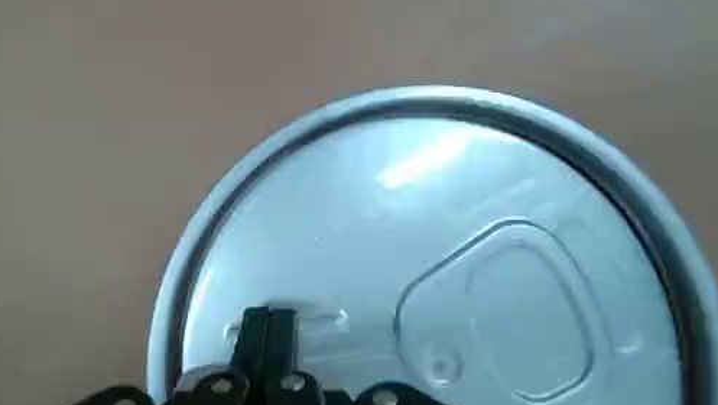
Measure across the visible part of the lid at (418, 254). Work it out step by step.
True span: about 13.8 cm
Edges: (208, 199), (675, 322)
Span in the image = sqrt((675 - 208)^2 + (322 - 199)^2) = 483 px
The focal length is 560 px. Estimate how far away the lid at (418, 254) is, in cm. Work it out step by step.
Distance = focal length * true span / span in the image = 560 * 13.8 / 483 = 16.0 cm
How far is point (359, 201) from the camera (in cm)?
16.2
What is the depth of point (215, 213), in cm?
16.5
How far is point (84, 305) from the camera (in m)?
0.366
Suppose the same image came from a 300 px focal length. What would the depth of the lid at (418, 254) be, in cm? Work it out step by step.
Distance = focal length * true span / span in the image = 300 * 13.8 / 483 = 8.6 cm
